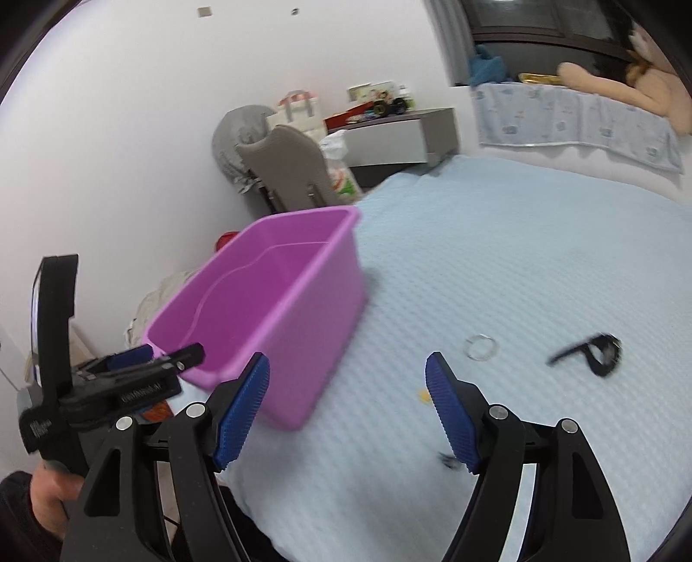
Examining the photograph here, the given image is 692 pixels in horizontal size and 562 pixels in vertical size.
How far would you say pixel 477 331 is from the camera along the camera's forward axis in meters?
0.393

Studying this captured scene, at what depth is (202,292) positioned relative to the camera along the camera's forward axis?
42.0 centimetres

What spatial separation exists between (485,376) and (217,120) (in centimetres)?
161.0

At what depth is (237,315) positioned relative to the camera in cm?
49.0

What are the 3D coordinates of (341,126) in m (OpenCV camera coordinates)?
(-0.030, -0.789, 1.059)

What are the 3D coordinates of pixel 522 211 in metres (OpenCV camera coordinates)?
(0.500, -0.240, 0.615)

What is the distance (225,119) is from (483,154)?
1344 millimetres

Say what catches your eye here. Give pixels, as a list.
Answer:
- silver ring (481, 346)
- small yellow charm (423, 394)
- pink plastic tub (329, 277)

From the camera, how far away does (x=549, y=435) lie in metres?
0.061

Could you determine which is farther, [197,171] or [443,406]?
[197,171]

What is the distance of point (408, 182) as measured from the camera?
957 millimetres

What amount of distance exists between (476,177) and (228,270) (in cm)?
92.2

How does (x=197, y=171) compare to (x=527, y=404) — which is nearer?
(x=527, y=404)

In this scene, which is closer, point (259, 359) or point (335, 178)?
point (259, 359)

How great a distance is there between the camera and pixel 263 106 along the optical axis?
3.618 feet

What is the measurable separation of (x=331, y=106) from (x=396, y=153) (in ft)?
2.602

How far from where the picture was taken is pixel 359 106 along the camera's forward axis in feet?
3.397

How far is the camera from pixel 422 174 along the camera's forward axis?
1.000 m
